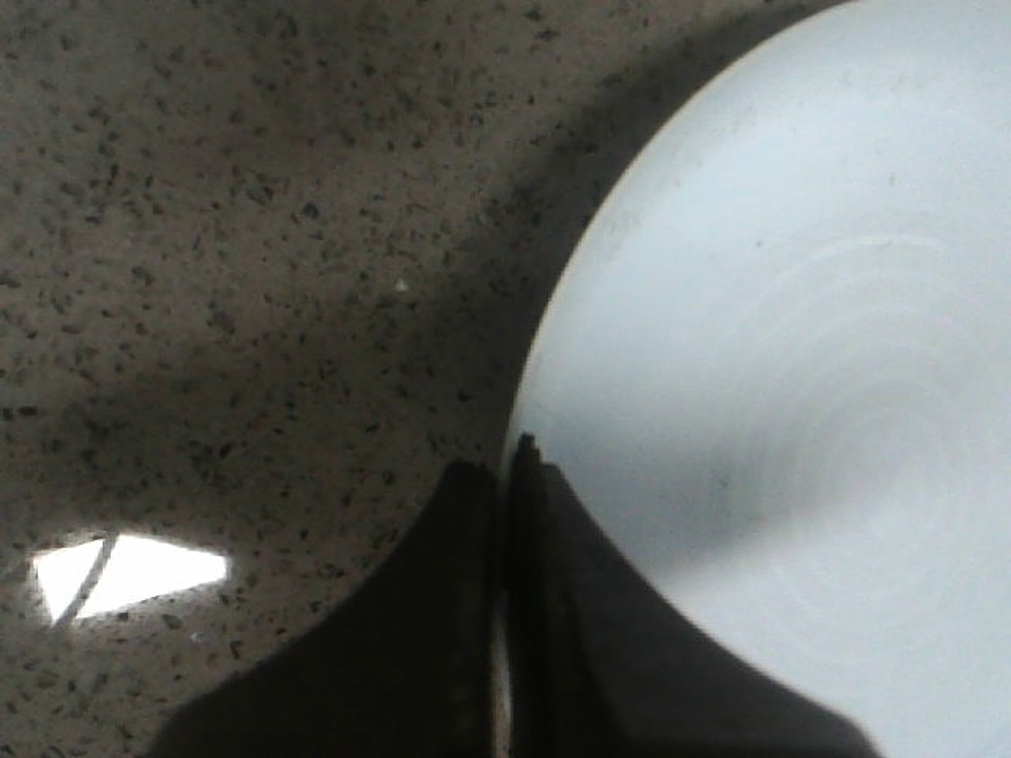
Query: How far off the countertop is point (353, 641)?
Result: 79 millimetres
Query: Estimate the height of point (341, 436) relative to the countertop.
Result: 0 millimetres
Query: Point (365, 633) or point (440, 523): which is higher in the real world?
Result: Point (365, 633)
